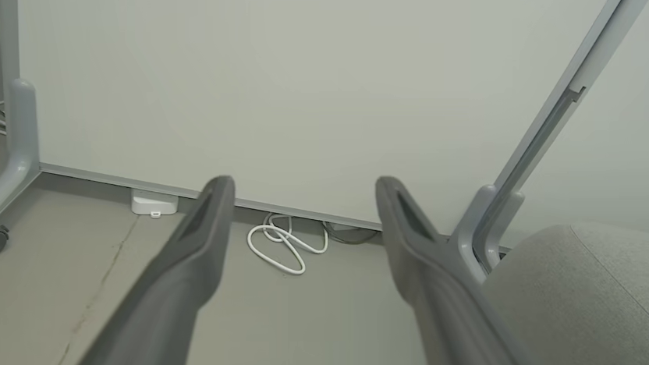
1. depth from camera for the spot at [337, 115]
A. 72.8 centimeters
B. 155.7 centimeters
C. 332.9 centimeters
A
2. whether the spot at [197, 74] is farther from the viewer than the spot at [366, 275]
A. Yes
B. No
B
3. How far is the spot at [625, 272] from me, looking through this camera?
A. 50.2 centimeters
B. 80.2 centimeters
A
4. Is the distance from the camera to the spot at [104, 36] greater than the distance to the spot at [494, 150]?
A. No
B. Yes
A
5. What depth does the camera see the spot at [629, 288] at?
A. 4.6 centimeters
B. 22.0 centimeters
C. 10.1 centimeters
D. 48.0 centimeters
D
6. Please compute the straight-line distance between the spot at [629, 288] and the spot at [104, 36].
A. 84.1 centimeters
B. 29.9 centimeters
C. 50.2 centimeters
A
